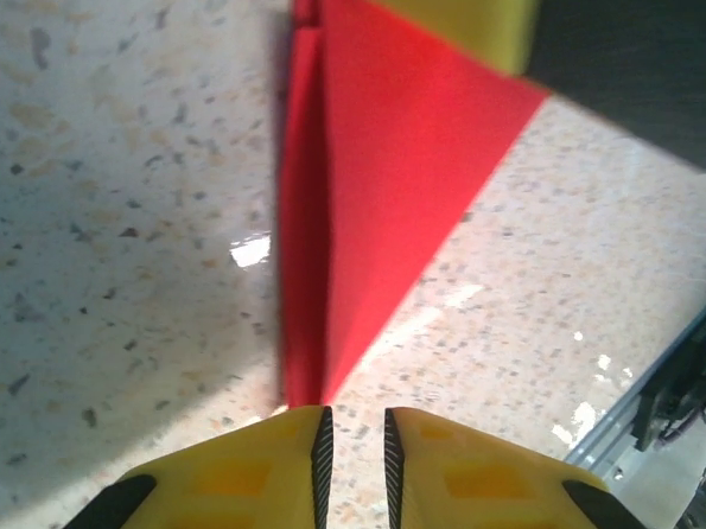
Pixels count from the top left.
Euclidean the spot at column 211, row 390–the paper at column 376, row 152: 6.4 cm
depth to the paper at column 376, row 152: 10.4 cm
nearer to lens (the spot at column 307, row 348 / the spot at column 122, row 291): the spot at column 122, row 291
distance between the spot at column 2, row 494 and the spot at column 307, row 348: 6.2 cm
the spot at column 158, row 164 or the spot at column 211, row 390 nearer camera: the spot at column 158, row 164
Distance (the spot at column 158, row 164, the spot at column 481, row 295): 11.1 cm
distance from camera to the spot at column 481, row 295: 15.4 cm
